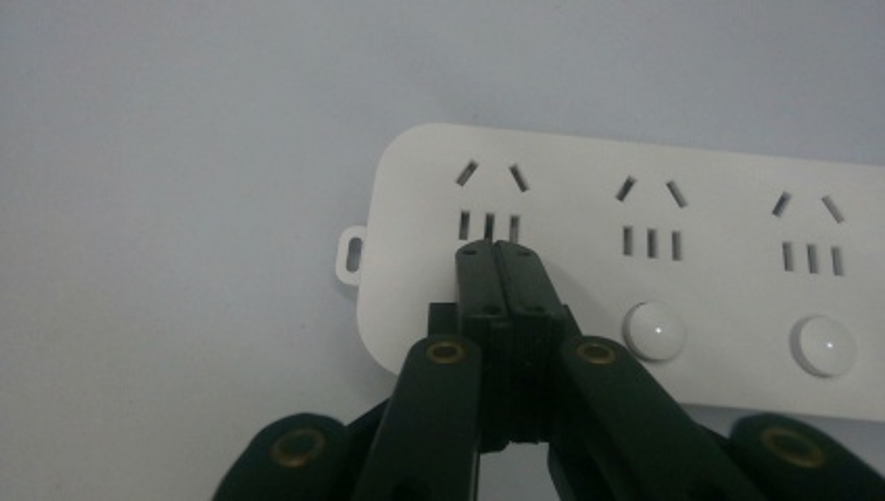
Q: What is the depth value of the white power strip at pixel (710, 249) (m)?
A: 0.116
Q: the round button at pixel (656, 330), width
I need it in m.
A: 0.015
